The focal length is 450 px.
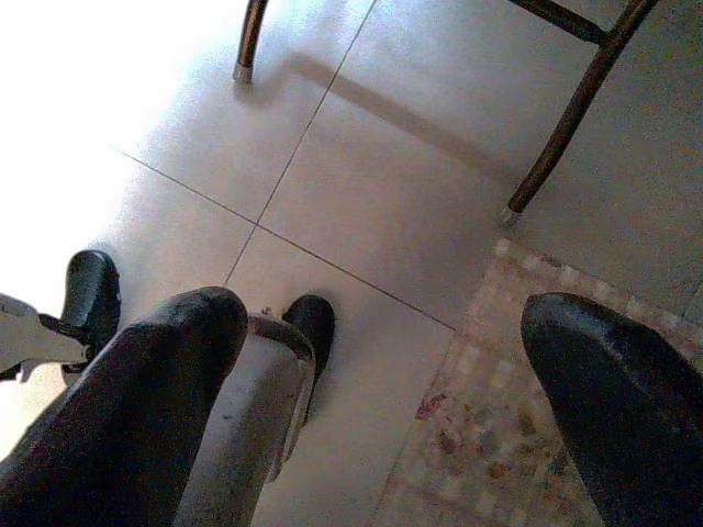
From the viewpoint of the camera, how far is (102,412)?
0.058 metres

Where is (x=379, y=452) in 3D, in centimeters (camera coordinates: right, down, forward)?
(4.1, 26.8, 62.0)

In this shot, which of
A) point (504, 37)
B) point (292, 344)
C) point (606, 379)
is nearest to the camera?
point (606, 379)

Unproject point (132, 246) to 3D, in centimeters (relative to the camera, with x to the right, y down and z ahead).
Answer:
(-31.0, -2.3, 62.3)

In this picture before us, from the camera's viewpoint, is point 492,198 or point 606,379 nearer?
point 606,379

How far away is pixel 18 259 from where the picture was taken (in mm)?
630

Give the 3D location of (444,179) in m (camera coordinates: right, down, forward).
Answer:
(0.131, -0.116, 0.613)

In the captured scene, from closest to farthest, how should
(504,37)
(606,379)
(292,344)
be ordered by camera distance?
(606,379) → (292,344) → (504,37)

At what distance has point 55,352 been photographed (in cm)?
49.6

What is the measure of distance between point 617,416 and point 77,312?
0.664 metres

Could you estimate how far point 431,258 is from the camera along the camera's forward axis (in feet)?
2.026

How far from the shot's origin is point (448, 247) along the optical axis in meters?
0.618

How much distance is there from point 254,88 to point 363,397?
0.462 m

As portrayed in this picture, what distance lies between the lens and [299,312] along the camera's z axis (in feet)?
1.974

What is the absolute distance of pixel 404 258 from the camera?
0.617 meters

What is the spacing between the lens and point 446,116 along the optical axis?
1.994 ft

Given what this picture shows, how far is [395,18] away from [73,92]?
0.472m

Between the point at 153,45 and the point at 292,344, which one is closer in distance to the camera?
the point at 292,344

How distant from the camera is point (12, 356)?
43.0cm

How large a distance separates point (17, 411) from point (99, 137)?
15.95 inches

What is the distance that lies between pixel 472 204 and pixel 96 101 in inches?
21.92

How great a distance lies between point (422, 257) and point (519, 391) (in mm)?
232
